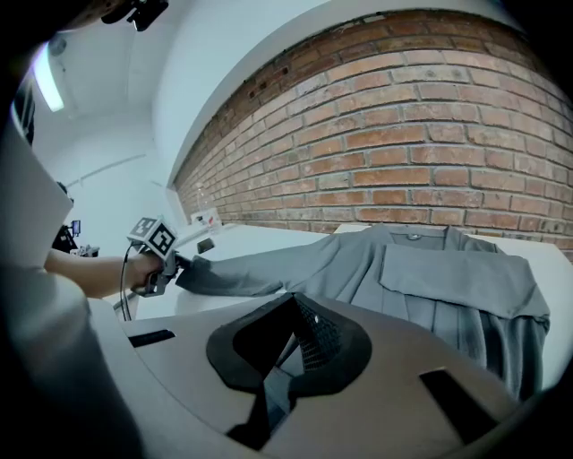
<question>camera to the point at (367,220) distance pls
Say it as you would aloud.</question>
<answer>Four hundred twenty-nine millimetres.</answer>
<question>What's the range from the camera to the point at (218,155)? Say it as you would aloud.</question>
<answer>Seven hundred sixty-one millimetres.</answer>
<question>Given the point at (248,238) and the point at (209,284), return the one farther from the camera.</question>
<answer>The point at (248,238).</answer>
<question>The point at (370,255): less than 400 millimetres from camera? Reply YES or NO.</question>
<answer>YES.</answer>
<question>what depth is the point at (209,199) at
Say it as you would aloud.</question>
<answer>Six hundred ninety-five millimetres.</answer>
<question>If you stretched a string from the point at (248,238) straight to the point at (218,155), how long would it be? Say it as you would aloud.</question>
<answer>Six hundred thirty-five millimetres.</answer>
